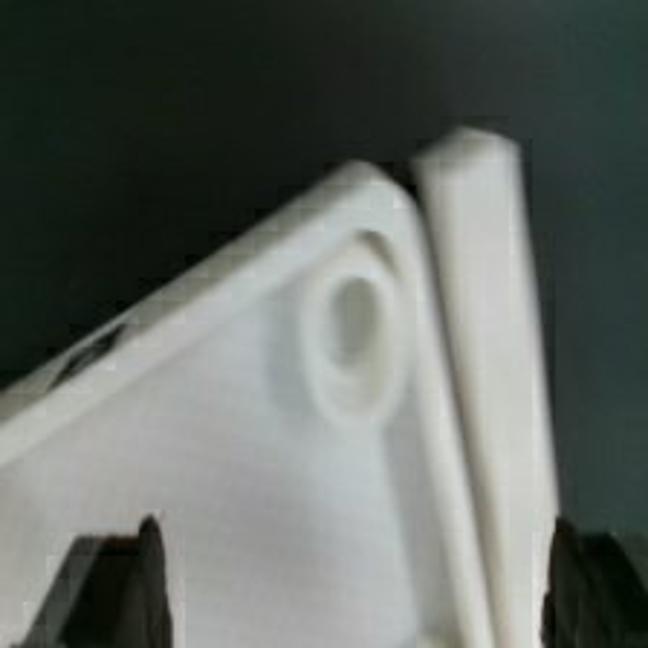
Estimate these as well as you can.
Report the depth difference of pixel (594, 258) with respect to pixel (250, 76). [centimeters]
2.6 cm.
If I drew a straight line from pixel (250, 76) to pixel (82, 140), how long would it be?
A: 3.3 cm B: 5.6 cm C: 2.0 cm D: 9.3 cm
B: 5.6 cm
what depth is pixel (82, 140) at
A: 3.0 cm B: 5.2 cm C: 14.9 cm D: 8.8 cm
C: 14.9 cm
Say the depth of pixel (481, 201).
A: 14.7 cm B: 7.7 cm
A: 14.7 cm
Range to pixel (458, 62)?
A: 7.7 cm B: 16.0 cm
B: 16.0 cm
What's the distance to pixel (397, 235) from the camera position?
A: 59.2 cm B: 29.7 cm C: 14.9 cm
C: 14.9 cm
